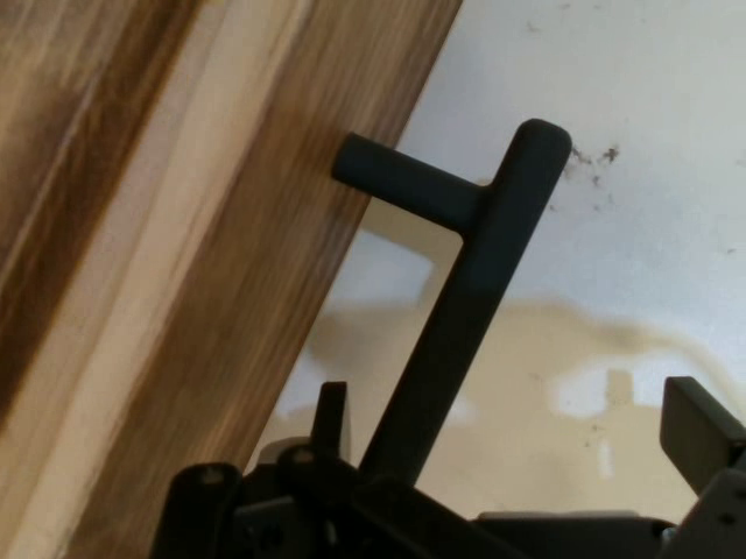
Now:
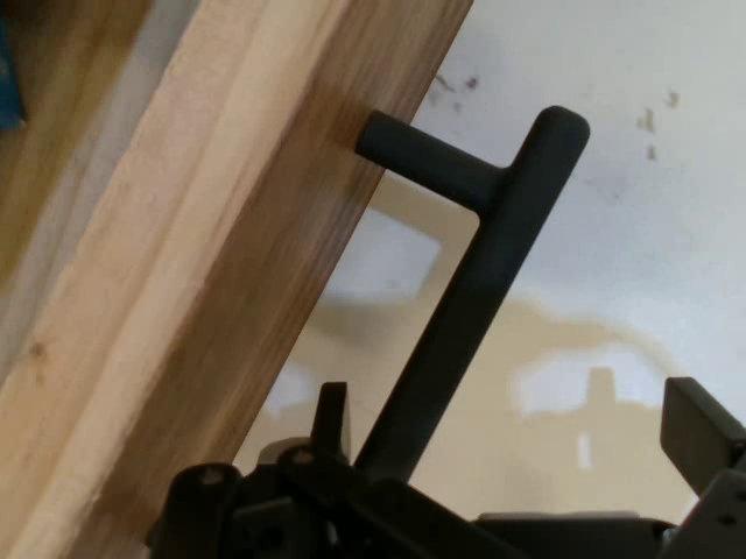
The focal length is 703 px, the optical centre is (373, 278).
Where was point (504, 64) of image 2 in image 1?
[648, 133]
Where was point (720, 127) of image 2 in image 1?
out of view
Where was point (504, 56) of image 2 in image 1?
[648, 124]
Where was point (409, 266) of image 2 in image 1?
[555, 356]
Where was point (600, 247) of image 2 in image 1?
out of view
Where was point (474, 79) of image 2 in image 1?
[616, 151]
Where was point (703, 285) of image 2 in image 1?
out of view
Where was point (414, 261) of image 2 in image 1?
[560, 351]
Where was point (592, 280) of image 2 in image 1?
out of view
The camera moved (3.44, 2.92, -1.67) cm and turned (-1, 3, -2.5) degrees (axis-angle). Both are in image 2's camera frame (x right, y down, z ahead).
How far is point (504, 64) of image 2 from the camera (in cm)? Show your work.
Same point in image 1: (648, 133)
Lens distortion: small
Corrected for the turn = (648, 133) rotated by (1, -3, 2.5) degrees = (613, 134)
Disparity in x = 613 - 504 = 109 px
Pixels from centre = 613 - 373 = 240 px
Depth = (focal length · move right - pixels from centre · move ahead) / disparity = (703 · 3.44 - 240 · (-1.67)) / 109 = (2418.32 - (-400.8)) / 109 = 2819.12 / 109 = 25.9 cm
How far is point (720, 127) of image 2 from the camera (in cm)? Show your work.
Same point in image 1: out of view, so can't triangulate
Depth ≈ 24.5 cm
